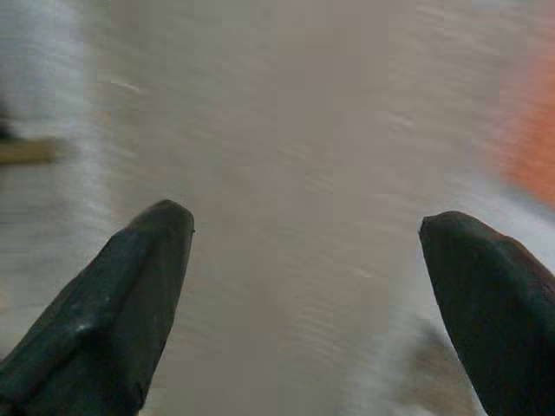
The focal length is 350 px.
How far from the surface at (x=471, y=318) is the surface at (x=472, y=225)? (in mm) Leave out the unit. 22
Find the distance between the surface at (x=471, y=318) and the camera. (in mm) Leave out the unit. 77
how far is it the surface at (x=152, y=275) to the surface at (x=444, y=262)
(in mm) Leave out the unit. 70
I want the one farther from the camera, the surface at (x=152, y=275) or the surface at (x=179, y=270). surface at (x=179, y=270)
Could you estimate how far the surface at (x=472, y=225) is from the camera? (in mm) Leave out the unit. 85
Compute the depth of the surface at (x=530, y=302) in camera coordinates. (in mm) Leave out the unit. 61
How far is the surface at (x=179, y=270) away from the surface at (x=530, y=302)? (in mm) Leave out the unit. 74
